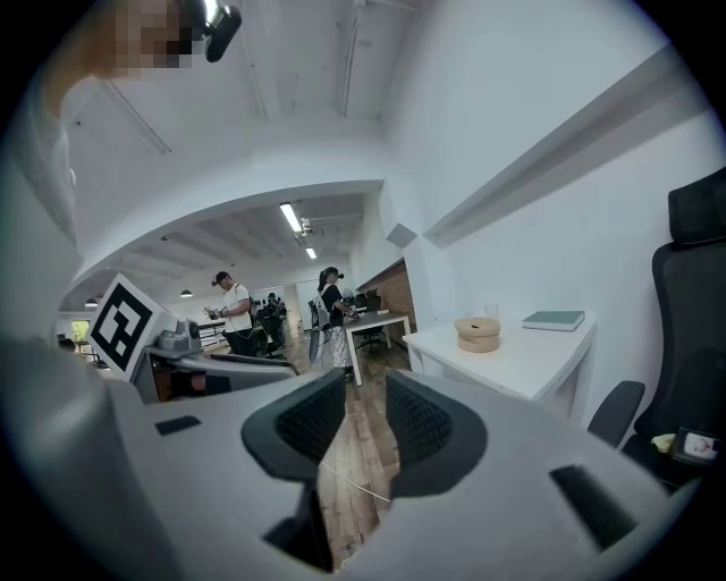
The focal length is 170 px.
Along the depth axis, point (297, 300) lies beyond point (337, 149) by 4.05 m.
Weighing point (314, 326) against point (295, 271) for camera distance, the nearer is point (314, 326).
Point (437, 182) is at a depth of 1.04 m.
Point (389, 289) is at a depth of 3.18 m.
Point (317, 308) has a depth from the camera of 2.12 m.
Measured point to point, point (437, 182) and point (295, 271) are 5.69 m apart.
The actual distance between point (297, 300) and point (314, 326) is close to 3.74 m.
